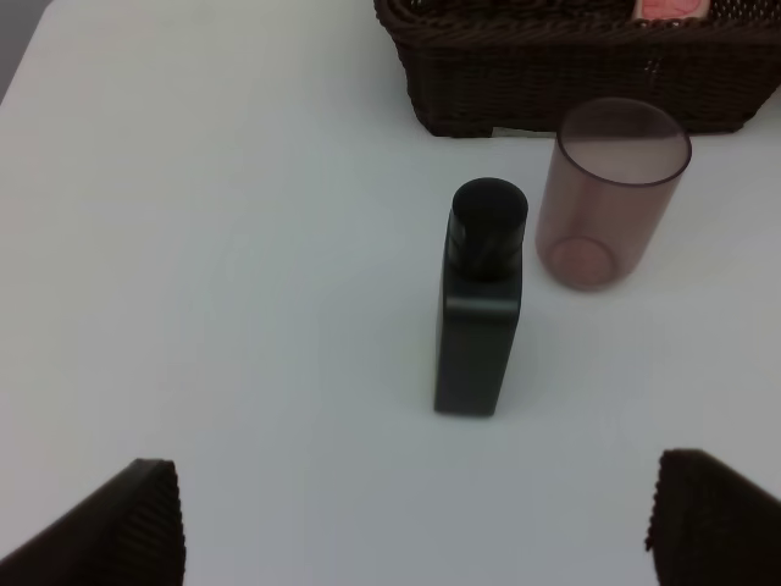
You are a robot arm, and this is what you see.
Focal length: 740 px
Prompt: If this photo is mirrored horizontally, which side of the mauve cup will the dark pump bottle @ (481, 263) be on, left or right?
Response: right

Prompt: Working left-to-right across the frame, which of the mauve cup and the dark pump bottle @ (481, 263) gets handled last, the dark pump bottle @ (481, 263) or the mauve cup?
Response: the mauve cup

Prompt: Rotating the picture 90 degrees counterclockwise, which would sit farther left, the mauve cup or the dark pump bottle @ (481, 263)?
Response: the mauve cup

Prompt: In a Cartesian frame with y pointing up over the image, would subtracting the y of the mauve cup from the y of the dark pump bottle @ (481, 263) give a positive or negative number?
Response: negative

